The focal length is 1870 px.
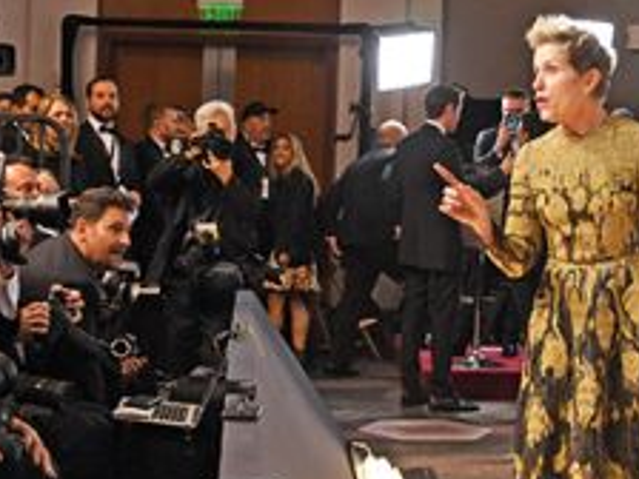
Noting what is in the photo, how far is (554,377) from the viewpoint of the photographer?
4536 mm

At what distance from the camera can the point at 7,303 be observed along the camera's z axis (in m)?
4.48

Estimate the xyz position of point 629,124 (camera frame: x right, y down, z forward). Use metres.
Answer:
(0.75, -0.28, 4.61)

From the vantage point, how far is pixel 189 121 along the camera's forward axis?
34.7 feet

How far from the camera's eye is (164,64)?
41.4 ft

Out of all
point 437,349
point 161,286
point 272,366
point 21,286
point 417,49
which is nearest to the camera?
point 272,366

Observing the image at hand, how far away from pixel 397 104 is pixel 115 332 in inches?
258

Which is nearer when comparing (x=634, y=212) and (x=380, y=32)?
(x=634, y=212)

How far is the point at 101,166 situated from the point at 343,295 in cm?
278

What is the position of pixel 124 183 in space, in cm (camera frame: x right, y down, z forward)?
(-100, -29, 955)

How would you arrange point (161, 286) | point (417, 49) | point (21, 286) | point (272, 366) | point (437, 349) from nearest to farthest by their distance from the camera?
point (272, 366)
point (21, 286)
point (161, 286)
point (437, 349)
point (417, 49)

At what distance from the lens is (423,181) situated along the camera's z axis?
9.70 meters

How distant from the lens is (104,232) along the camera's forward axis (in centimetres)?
540

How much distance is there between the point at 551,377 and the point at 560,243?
1.07 feet

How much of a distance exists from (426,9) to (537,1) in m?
0.78

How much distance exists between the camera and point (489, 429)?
8937 mm

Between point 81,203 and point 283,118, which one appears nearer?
point 81,203

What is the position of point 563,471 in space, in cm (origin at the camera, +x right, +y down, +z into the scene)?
(58, 55, 451)

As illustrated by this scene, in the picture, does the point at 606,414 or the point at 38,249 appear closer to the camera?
the point at 606,414

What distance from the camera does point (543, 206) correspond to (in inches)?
182

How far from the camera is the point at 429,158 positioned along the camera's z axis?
9778mm

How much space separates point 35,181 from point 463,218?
1.50 m

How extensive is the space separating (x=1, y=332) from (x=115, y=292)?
3.78ft
